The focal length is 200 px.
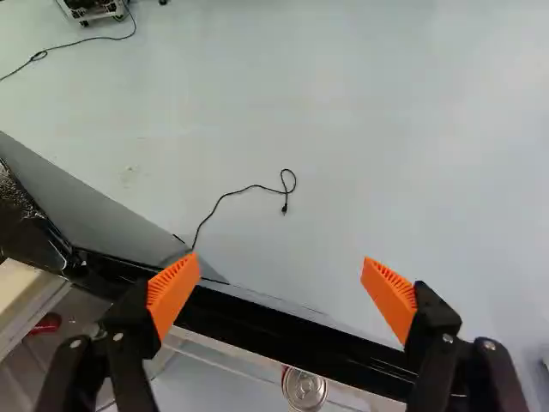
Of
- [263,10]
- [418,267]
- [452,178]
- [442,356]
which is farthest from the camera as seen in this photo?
[263,10]

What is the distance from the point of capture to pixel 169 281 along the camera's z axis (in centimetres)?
14.0

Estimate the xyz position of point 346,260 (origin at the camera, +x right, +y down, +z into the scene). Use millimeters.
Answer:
(321, 233, 1029)

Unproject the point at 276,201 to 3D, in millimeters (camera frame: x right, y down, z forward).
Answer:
(-31, -72, 1153)

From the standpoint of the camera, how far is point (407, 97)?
4.825 ft

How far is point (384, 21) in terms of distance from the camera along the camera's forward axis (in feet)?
6.091

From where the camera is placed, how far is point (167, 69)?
1.580 m

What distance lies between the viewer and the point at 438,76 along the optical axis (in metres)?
1.568

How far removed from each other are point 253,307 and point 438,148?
1577 millimetres

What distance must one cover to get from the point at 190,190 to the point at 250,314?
1123 mm

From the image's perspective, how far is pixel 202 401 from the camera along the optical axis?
0.753 meters

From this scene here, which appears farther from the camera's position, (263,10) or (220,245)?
(263,10)

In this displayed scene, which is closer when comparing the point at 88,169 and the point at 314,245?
the point at 314,245

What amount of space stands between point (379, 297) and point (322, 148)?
1244 millimetres

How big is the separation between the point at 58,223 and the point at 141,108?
5.162ft

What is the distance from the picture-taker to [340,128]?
135.3cm

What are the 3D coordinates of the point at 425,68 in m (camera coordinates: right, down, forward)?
(1.136, -1.158, 1.601)

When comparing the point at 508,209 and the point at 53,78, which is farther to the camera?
the point at 53,78

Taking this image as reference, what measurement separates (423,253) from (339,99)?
44.69 inches

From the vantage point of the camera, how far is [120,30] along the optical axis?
70.64 inches

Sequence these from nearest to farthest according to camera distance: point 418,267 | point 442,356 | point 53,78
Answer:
point 442,356 < point 418,267 < point 53,78

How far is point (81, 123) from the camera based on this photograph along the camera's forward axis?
1.383 metres

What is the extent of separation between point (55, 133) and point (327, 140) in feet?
5.991
